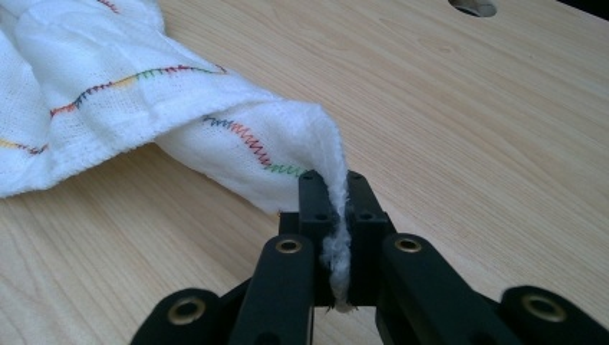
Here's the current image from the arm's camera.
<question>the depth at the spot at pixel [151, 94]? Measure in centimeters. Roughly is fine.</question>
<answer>12</answer>
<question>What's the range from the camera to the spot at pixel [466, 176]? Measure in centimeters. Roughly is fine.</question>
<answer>18</answer>
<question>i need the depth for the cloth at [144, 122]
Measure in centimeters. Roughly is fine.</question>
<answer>12</answer>
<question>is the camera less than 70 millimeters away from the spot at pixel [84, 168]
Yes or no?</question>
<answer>No</answer>
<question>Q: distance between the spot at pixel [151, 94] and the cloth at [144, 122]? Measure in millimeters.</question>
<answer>13</answer>
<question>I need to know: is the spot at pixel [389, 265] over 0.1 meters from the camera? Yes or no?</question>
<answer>No</answer>
